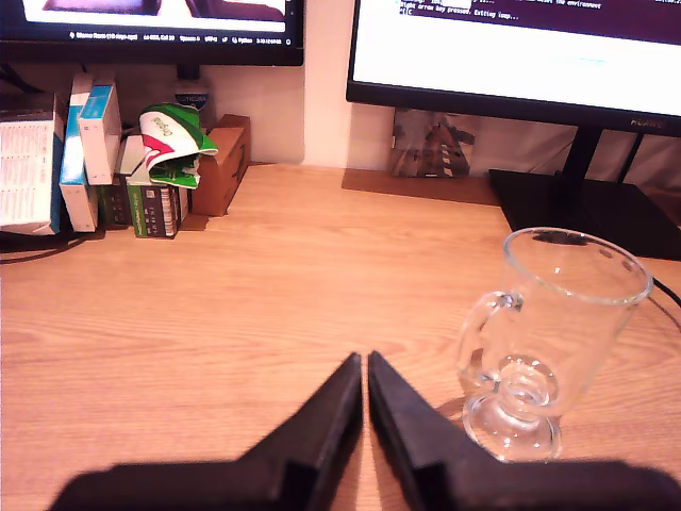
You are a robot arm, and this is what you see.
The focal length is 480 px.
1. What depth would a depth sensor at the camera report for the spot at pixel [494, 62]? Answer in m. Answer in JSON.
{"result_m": 0.444}
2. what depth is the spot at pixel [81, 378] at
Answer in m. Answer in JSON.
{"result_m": 0.275}
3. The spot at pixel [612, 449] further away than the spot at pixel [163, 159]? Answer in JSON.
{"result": false}
